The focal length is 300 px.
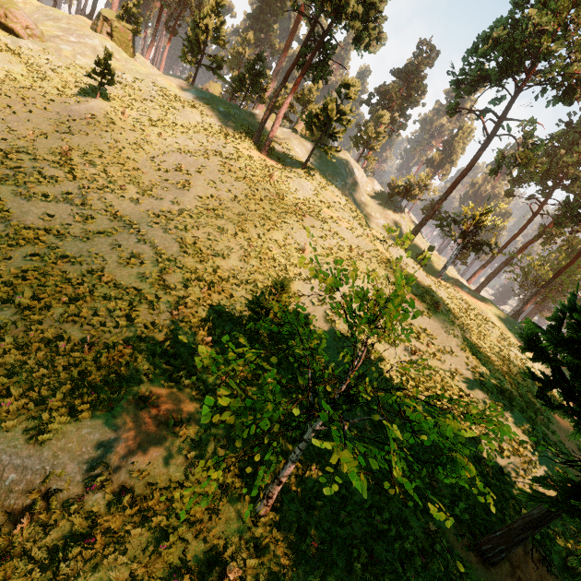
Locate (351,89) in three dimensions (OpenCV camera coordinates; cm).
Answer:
(534, -1750, 2561)

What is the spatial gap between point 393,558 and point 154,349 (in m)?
9.52

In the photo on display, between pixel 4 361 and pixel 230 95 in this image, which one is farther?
pixel 230 95

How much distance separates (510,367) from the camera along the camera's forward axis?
86.8ft

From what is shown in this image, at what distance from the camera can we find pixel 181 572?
6.33 meters

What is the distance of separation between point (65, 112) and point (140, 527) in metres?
27.5

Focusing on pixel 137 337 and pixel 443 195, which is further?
pixel 443 195

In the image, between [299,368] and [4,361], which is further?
[299,368]

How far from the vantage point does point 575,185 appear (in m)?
39.8

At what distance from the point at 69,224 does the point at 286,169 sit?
59.8 feet

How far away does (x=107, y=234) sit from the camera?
47.5 feet

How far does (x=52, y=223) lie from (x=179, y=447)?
42.0ft

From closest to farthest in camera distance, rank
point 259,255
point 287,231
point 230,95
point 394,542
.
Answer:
point 394,542, point 259,255, point 287,231, point 230,95

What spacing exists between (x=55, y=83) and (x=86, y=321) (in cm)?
2562

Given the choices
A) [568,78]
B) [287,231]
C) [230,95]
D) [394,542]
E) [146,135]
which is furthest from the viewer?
[230,95]

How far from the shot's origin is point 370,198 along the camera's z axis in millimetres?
47647

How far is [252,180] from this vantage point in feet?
72.0

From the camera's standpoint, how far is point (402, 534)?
8.50 metres

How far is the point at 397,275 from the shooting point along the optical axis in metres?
4.98

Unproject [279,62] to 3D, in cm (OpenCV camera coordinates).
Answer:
(-223, -4811, 6193)

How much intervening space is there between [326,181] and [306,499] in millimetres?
30662

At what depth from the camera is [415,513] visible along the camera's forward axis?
921 cm

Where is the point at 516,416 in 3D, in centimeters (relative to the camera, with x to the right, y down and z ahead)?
(1080, 599, 1407)
